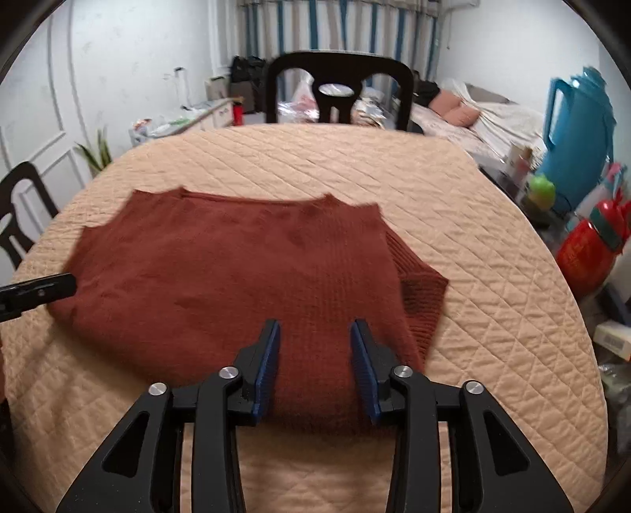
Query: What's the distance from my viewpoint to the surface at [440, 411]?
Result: 6.2cm.
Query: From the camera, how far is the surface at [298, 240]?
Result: 19.6cm.
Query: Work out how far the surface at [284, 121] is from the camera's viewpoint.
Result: 122.7cm.
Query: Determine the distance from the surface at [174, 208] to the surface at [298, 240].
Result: 15.1cm.
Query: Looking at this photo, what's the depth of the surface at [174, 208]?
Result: 23.2cm.
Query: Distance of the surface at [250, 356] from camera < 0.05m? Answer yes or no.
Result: No.
